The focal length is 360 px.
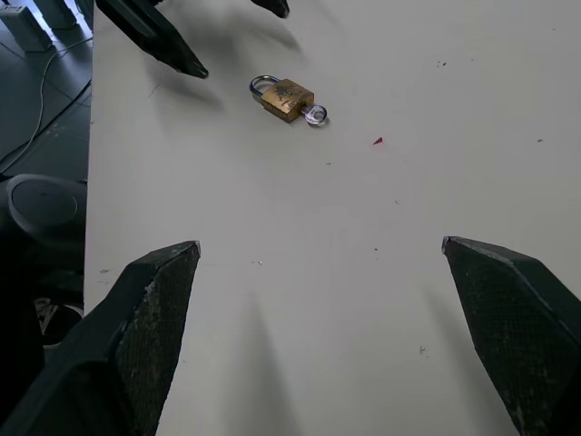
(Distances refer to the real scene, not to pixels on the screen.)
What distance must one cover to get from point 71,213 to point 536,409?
0.365 metres

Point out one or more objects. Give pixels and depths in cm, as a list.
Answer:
- padlock [287,97]: 22.2 cm

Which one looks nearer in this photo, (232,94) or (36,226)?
(232,94)

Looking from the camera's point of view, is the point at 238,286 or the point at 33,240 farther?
the point at 33,240

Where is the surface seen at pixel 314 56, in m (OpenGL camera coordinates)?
(0.021, 0.117, -0.257)

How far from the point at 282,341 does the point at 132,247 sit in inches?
3.57

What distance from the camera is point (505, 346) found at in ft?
0.240

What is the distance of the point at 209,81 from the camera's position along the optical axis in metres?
0.251

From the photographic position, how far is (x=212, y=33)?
0.280m

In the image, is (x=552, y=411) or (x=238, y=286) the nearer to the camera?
(x=552, y=411)

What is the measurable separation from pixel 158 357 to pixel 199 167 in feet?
0.490

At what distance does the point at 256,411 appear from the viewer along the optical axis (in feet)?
0.429

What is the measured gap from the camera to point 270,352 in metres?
0.142

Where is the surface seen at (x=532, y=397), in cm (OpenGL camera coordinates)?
(4.6, -3.3, -6.5)

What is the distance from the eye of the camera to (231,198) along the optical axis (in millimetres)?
192

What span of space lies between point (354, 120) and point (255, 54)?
9.9 centimetres

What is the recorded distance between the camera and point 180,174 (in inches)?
8.11

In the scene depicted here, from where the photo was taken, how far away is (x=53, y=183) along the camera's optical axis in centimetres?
34.1
